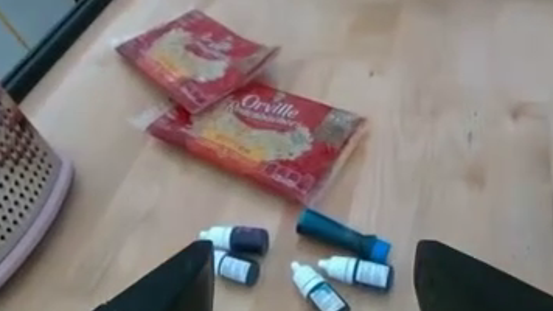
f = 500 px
(1) Point x=294, y=160 or point x=325, y=291, which one's closer?
Solution: point x=325, y=291
(2) Which is closer to where the photo was taken from, point x=115, y=153 or point x=19, y=115?
Solution: point x=19, y=115
(3) Depth estimate for point x=344, y=221, please. Give it in inches. Digits only.
Solution: 14.6
(4) What depth would a depth sensor at the camera report for point x=87, y=89 (inches)? Digits only.
Solution: 19.9
(5) Can you estimate how far point x=48, y=114 is from point x=325, y=291 (inches)? Digits only.
Solution: 13.0
